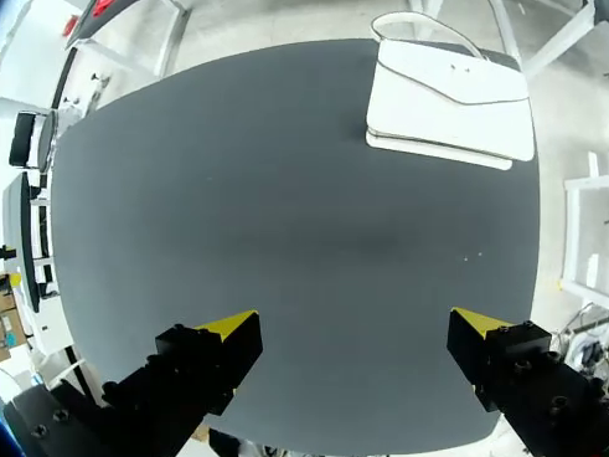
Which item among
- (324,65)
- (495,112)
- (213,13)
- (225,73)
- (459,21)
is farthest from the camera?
(213,13)

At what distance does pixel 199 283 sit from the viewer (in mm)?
379

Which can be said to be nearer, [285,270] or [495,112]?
[495,112]

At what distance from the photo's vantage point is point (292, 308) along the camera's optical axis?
1.128 feet

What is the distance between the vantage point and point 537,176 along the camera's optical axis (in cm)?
24.9

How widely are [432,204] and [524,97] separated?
7.19 inches

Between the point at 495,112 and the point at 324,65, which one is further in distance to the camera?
the point at 324,65

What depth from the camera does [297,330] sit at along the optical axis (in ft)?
1.13

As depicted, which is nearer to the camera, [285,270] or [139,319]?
[285,270]

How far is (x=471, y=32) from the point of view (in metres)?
0.84

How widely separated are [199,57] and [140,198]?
1.25m

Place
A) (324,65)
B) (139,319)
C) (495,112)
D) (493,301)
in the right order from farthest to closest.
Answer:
(139,319)
(324,65)
(493,301)
(495,112)

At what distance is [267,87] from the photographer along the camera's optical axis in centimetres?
33.5

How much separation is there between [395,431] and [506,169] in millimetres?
443

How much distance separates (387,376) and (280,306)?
18.2 centimetres

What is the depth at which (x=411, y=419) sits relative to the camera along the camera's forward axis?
0.31 metres

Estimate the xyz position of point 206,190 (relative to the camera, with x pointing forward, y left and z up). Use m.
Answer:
(0.365, 0.146, 0.053)

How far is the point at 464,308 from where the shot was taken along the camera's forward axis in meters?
0.29

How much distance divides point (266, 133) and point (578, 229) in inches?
54.37

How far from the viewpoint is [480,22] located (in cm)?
81.7

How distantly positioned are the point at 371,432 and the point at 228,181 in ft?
1.49

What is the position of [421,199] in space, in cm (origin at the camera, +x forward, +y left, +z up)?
(29.5, -14.1, 3.5)

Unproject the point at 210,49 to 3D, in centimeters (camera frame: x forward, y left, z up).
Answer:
(117.6, 59.3, 99.2)
